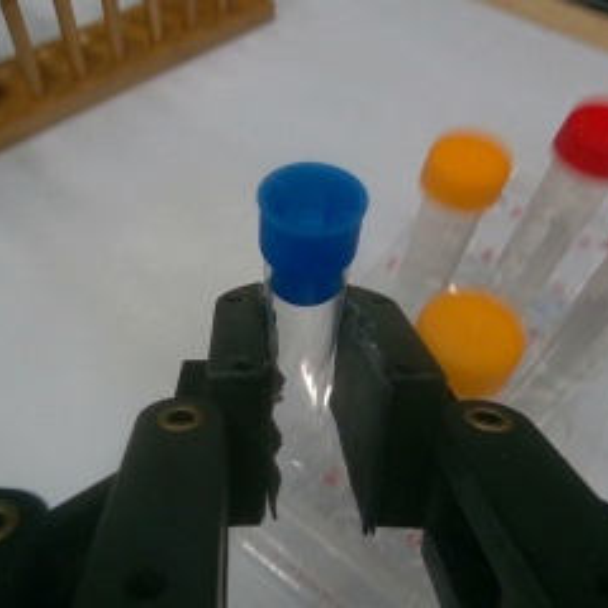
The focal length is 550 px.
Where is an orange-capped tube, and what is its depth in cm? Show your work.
Position in the image: (469, 330)
Edges: (448, 292), (503, 383)
Span in pixels = sqrt((503 - 448)^2 + (383 - 292)^2) = 106 px
Physical span ≈ 2.0 cm
Depth = focal length * physical span / span in pixels = 550 * 2.0 / 106 = 10.4 cm
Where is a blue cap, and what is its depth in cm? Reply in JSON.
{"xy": [312, 196], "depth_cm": 7.4}
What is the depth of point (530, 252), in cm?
16.9
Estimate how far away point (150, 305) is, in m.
0.26
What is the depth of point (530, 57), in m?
0.39
